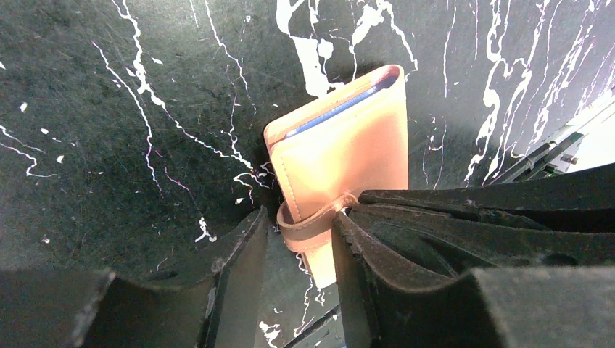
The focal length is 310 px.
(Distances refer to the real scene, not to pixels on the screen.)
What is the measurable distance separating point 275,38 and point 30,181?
91 millimetres

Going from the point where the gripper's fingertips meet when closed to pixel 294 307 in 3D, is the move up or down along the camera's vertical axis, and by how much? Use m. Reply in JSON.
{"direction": "down", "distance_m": 0.068}

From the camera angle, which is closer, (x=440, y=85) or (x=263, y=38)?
(x=263, y=38)

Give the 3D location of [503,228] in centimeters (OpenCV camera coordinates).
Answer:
(6.5, 1.7, 10.1)

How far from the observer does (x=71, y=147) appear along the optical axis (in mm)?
93

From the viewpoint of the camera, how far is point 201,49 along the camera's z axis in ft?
0.333

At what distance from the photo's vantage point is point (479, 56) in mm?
194

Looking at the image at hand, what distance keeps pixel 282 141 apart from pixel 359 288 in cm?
6.5

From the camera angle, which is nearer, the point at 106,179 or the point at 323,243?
the point at 106,179

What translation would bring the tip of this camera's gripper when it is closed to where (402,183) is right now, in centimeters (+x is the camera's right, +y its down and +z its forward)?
(6.0, -1.4, 3.0)

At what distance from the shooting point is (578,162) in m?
0.420

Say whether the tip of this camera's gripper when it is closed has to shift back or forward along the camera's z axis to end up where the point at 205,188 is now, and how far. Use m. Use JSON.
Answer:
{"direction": "back", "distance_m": 0.023}

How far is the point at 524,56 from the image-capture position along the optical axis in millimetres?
227

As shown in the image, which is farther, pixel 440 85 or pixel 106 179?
pixel 440 85

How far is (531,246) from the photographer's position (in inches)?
3.63

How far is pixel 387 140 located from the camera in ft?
0.495

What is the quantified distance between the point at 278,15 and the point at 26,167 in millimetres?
92

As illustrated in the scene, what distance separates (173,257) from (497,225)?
0.409ft

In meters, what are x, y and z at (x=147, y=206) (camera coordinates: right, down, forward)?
(-0.057, 0.011, 0.116)

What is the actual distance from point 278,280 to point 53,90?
140 mm

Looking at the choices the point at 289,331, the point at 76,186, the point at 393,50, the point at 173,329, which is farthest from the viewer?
the point at 289,331

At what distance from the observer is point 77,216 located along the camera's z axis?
4.07 inches

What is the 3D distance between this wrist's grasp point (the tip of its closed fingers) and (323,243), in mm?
22

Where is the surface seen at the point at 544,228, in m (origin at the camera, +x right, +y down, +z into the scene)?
(0.077, 0.016, 0.098)

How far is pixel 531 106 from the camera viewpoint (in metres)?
0.276

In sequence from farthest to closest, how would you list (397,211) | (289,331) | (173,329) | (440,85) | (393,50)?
1. (289,331)
2. (440,85)
3. (393,50)
4. (397,211)
5. (173,329)

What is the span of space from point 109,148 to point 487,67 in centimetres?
22.2
